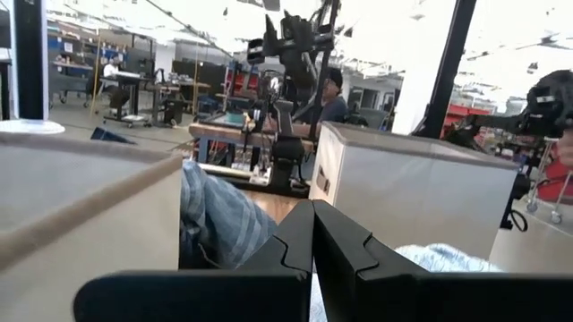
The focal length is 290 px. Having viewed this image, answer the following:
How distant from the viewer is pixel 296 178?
2.755 feet

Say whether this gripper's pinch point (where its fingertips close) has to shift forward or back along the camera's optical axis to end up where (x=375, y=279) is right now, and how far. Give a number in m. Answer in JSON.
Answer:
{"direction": "back", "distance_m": 0.056}

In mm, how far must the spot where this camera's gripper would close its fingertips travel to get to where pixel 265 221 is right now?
297

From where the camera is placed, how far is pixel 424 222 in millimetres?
474

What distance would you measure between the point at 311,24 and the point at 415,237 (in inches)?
16.97

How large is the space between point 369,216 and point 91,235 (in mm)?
409

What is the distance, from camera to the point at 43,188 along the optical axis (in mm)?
204

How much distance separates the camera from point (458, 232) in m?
0.482

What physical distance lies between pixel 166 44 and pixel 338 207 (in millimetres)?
5345

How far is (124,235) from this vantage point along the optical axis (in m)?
0.158

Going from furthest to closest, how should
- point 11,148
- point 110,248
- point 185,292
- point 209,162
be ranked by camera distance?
point 209,162
point 11,148
point 110,248
point 185,292

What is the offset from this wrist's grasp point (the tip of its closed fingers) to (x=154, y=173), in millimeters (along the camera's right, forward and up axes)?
(-94, 71, 13)

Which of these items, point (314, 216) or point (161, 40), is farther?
point (161, 40)

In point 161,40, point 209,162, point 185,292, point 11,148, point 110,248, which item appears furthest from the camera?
point 161,40

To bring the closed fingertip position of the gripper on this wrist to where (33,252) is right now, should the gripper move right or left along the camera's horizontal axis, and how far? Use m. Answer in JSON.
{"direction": "left", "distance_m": 0.105}

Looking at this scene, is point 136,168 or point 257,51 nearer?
point 136,168

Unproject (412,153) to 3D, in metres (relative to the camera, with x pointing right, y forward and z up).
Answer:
(0.190, 0.445, 0.016)

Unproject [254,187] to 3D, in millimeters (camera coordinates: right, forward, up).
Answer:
(-93, 799, -65)

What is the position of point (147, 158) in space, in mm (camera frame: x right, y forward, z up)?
(-100, 204, 3)

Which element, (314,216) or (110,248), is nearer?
(314,216)

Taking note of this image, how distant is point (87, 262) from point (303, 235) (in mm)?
117

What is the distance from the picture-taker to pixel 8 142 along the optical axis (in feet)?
0.643

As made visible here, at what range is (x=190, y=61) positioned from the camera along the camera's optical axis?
4.949 metres

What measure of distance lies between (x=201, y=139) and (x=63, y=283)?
1916 millimetres

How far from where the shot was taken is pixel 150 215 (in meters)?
0.181

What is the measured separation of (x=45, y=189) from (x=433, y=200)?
48.5 centimetres

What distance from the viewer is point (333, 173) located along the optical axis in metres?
0.496
